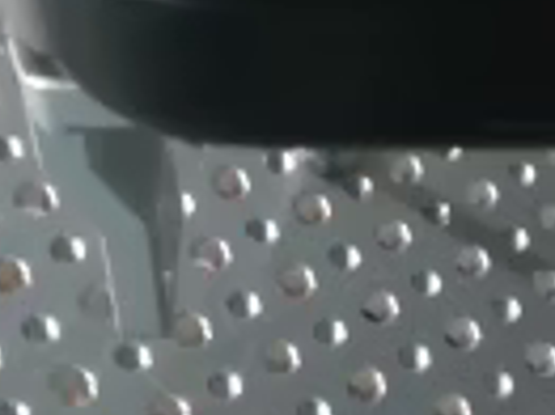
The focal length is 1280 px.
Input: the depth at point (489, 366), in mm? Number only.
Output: 291
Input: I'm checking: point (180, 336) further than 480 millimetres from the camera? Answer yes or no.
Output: no
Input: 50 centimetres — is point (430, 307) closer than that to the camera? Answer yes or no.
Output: yes
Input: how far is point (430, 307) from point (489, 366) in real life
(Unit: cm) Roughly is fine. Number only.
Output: 2
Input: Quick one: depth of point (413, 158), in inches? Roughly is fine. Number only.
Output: 12
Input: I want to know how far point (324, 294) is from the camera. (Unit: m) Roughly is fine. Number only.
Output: 0.29
